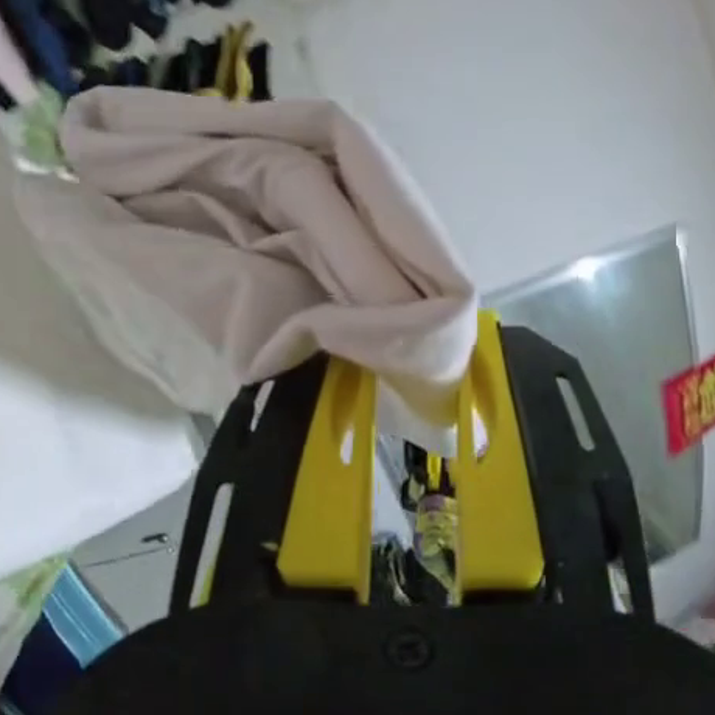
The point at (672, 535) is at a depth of 1.91 m.
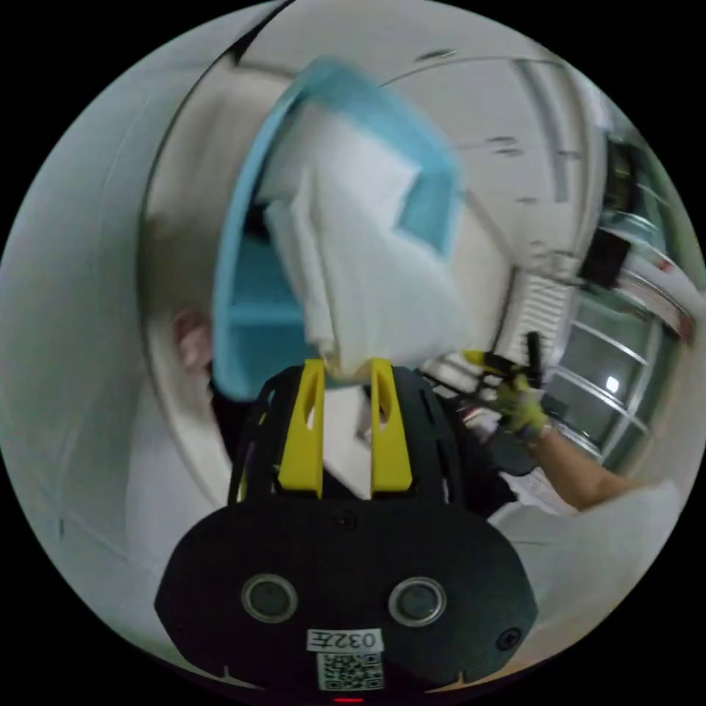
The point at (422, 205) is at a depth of 0.33 m.
